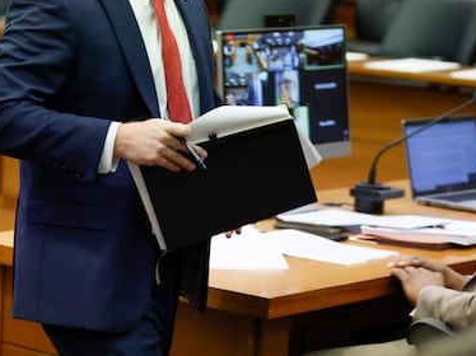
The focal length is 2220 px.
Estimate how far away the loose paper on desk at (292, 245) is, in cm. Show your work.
Endpoints: (209, 252), (394, 253)
Real span ≈ 39.0 cm
Span in pixels = sqrt((394 - 209)^2 + (253 - 252)^2) = 185 px
Depth = focal length * real span / span in pixels = 2220 * 39.0 / 185 = 468.0 cm
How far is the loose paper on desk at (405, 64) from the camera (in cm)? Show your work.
Endpoints: (363, 65), (459, 65)
Real span ≈ 36.5 cm
Span in pixels = 459 - 363 = 96 px
Depth = focal length * real span / span in pixels = 2220 * 36.5 / 96 = 844.1 cm
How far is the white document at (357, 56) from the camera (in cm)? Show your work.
Endpoints: (345, 56), (368, 57)
Real span ≈ 8.9 cm
Span in pixels = sqrt((368 - 345)^2 + (57 - 56)^2) = 23 px
Depth = focal length * real span / span in pixels = 2220 * 8.9 / 23 = 859.0 cm
